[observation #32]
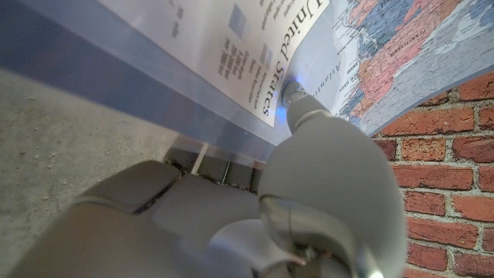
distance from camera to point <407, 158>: 47.3 cm
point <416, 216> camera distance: 47.1 cm
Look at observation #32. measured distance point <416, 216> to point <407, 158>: 14.8 cm
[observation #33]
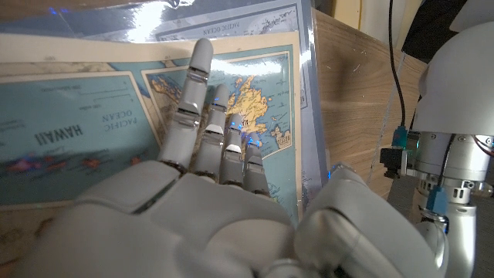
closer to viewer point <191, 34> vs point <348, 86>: point <191, 34>
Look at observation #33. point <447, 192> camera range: 19.8 cm
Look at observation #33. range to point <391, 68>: 37.3 cm
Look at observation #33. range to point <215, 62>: 14.7 cm
